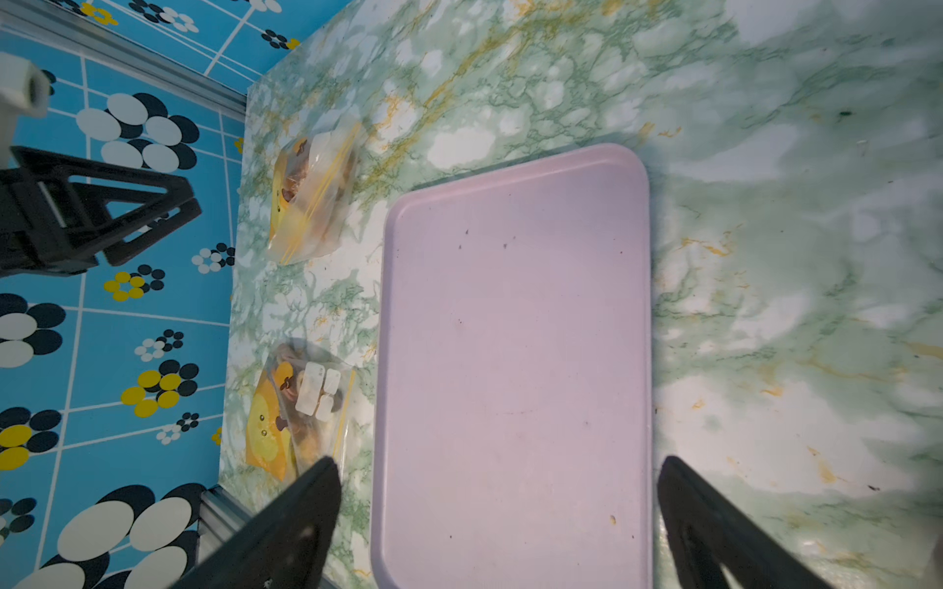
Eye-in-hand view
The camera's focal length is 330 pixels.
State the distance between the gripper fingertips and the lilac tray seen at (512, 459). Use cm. 18.6 centimetres, roughly.
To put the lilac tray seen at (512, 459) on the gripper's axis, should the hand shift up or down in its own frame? The gripper should go down.
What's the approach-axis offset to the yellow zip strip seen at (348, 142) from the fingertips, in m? About 0.370 metres.
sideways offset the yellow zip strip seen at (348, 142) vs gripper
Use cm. 17.6 centimetres to the left or so.
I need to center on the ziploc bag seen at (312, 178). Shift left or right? Left.
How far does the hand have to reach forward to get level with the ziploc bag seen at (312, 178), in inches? Roughly 14.4 inches.
